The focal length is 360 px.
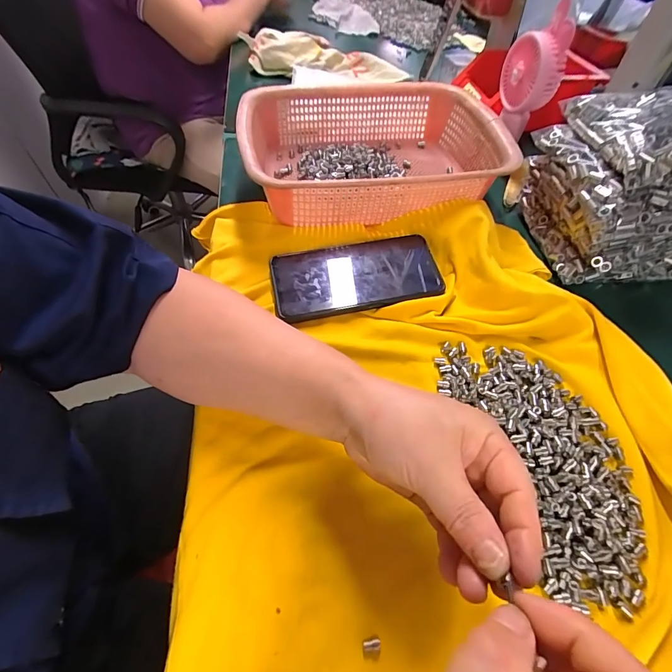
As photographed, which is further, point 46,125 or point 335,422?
point 46,125

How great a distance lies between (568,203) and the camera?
0.363m

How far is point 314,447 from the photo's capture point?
10.59 inches

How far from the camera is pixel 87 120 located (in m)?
1.054

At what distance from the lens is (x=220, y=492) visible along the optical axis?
248mm

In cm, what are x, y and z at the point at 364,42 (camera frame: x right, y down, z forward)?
(6.7, -68.7, 84.3)

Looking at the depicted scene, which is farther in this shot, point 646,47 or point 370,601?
point 646,47

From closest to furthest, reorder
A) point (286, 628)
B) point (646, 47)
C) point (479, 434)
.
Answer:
point (479, 434) → point (286, 628) → point (646, 47)

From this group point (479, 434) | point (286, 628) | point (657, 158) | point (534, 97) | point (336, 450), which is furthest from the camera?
point (534, 97)

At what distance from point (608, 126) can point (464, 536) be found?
38.3 centimetres

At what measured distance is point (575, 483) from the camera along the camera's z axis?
0.250m

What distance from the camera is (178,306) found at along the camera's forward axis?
0.255 metres

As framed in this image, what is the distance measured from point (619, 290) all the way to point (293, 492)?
0.410 meters

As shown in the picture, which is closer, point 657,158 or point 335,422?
point 335,422

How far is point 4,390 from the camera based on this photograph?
18.5 centimetres

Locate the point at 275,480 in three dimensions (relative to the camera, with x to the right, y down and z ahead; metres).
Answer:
(-0.043, 0.101, 0.253)

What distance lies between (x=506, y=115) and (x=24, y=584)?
0.615 meters

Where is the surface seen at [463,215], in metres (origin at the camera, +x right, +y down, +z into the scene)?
(0.129, -0.122, 0.365)

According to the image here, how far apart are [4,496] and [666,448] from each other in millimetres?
418

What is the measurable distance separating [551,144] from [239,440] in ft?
1.357

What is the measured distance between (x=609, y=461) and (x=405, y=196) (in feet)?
0.959

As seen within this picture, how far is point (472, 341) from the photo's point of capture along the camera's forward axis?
330 millimetres

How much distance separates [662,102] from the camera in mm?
327
